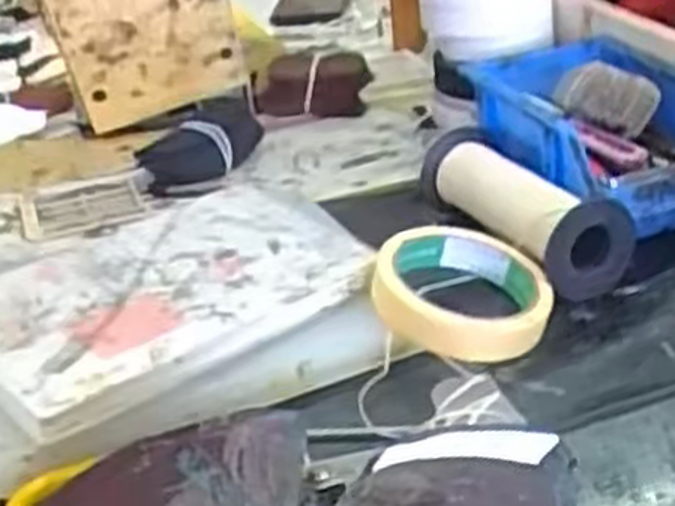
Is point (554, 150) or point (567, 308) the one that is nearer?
point (567, 308)

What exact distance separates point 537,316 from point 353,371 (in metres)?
0.100

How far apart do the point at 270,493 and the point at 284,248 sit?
219 millimetres

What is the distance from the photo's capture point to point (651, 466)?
0.440 m

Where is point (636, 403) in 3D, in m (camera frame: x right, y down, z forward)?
(0.140, 0.070, 0.493)

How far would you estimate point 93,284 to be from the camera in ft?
1.994

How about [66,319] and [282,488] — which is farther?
[66,319]

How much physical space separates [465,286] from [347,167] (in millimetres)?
228

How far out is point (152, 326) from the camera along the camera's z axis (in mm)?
550

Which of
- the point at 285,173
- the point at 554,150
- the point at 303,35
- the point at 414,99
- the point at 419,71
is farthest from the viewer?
the point at 303,35

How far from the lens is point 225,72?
0.896m

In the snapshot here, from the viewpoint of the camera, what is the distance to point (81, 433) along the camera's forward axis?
1.640 feet

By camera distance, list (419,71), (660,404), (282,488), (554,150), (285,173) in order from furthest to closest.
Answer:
(419,71)
(285,173)
(554,150)
(660,404)
(282,488)

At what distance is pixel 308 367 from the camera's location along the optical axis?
547 millimetres

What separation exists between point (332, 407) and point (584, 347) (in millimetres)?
141

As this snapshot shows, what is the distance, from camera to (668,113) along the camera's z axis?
2.255ft

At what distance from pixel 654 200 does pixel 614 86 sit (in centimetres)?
9.3

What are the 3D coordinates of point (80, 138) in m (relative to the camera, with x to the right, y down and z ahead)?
(-0.210, -0.094, 0.887)

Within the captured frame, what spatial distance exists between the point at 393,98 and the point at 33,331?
1.541 feet

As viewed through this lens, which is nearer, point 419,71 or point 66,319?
point 66,319

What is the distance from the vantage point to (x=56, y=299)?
1.943 feet

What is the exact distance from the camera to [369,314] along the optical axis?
0.572 meters

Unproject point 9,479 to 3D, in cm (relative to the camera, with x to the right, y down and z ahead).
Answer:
(-14.6, 10.1, 49.0)
